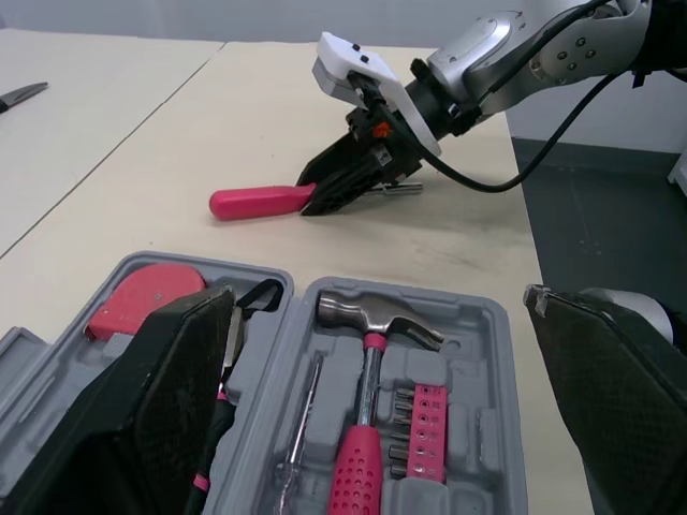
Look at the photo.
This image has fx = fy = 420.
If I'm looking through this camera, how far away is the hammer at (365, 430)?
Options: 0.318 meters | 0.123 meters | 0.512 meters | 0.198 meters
0.198 meters
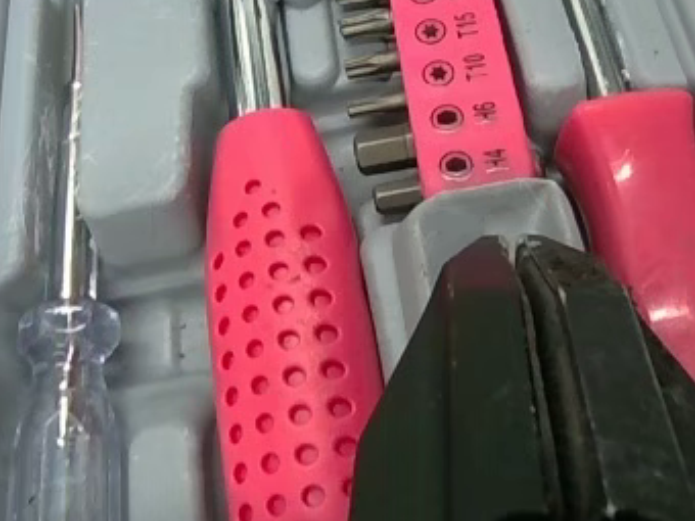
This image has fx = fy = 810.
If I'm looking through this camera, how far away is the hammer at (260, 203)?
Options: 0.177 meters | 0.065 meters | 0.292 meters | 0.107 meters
0.107 meters
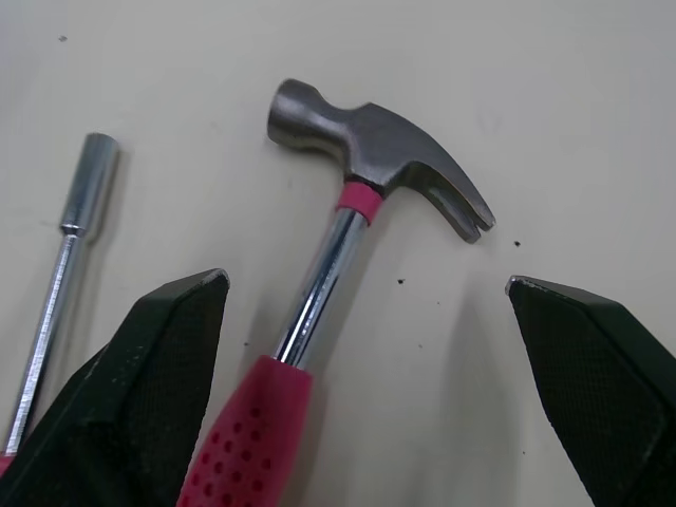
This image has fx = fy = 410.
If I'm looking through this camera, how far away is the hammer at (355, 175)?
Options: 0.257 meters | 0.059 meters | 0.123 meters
0.123 meters
